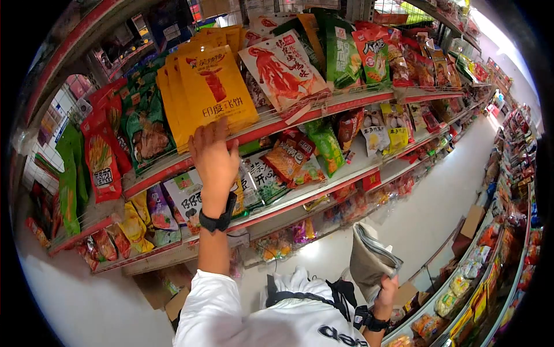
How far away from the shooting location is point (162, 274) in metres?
1.03

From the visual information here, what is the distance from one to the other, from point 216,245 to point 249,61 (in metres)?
0.41

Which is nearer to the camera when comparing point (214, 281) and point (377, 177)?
point (214, 281)

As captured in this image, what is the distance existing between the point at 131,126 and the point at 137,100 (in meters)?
0.09

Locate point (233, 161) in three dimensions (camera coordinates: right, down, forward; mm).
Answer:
(-81, -30, 319)

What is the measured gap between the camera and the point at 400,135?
661 mm

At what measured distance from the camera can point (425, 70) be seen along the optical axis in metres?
0.46

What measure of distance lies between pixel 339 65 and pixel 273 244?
1090 millimetres

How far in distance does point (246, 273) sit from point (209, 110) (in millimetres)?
1273

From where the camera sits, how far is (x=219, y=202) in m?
0.29

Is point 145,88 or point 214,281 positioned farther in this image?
point 145,88

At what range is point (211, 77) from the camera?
0.35 metres

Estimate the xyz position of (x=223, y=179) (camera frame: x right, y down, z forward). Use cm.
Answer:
(-9.4, 0.2, 29.6)

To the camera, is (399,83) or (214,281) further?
(399,83)

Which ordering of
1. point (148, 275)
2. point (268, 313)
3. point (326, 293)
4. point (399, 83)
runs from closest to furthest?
point (268, 313)
point (326, 293)
point (399, 83)
point (148, 275)

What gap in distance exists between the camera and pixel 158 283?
105.8 centimetres

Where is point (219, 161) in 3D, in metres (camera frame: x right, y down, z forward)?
(-0.102, -0.030, 0.298)

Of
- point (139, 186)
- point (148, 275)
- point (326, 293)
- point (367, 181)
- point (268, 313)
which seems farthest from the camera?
point (148, 275)

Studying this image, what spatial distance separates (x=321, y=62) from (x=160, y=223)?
30.16 inches

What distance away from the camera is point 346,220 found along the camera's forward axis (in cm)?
120.5

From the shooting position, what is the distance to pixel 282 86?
0.37 metres

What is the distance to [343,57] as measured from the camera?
358mm

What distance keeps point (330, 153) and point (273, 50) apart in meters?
0.39
